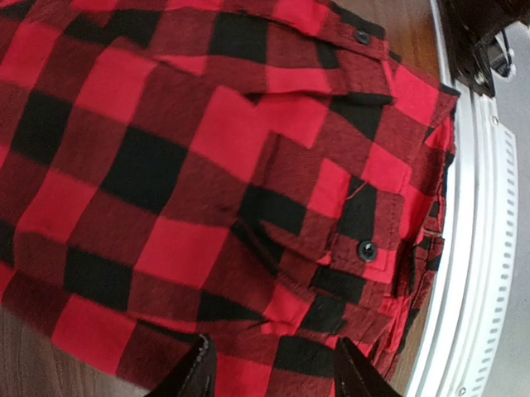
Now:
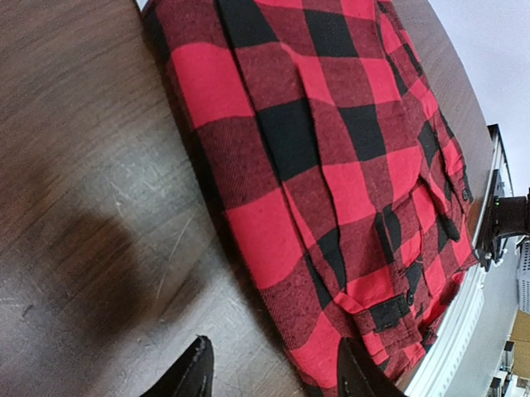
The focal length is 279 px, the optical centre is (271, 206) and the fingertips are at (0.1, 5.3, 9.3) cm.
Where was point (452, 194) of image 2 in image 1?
[339, 54]
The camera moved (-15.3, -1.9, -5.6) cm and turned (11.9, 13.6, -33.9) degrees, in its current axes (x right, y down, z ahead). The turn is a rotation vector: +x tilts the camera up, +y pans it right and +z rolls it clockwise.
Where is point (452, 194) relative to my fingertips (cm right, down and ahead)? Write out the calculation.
Match in image 1: (339, 54)
Lens distortion: too large to triangulate
Depth ≈ 25.6 cm
Right of the camera ≈ 19.3 cm
Down from the camera ≈ -1.3 cm
Offset = (right, down, depth) - fingertips = (19.3, -1.3, 25.6) - (0.1, 5.3, 9.3) = (19.2, -6.6, 16.3) cm
If I closed now, would that point be between the fingertips? no
